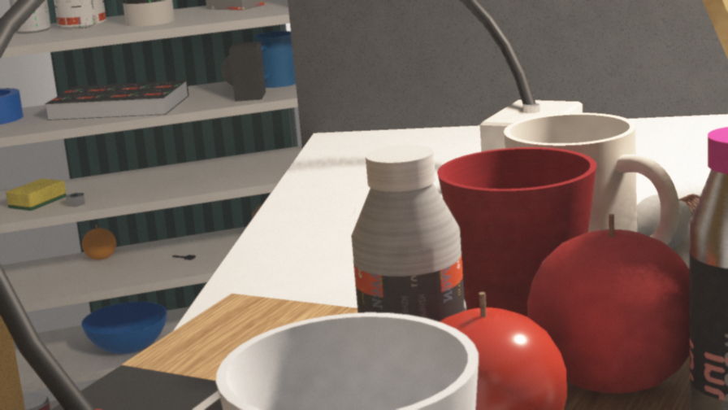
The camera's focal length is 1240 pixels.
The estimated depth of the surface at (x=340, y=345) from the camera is 40.2 centimeters.
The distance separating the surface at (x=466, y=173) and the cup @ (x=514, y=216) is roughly 6.8 centimeters.
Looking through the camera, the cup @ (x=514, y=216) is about 60.2 centimeters away.
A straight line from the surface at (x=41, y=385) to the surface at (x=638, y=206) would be 174.1 centimeters long.
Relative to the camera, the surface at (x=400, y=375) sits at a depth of 40.1 centimeters.
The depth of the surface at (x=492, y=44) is 106.0 centimeters.
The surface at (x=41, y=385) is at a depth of 227.6 centimeters.
